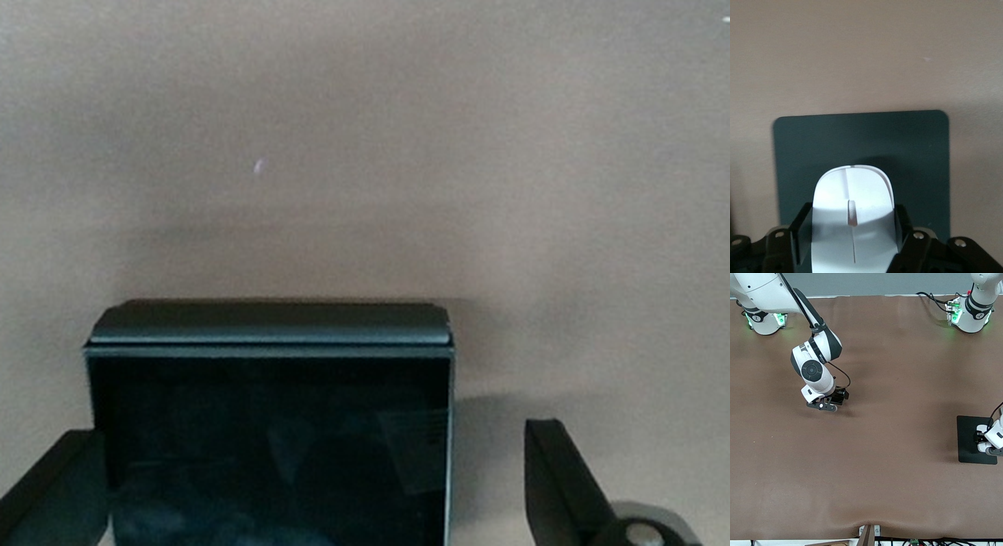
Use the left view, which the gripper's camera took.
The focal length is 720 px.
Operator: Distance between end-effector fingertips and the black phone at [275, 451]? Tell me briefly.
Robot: From the end effector fingertips to the black phone at [275, 451] it is 1 inch.
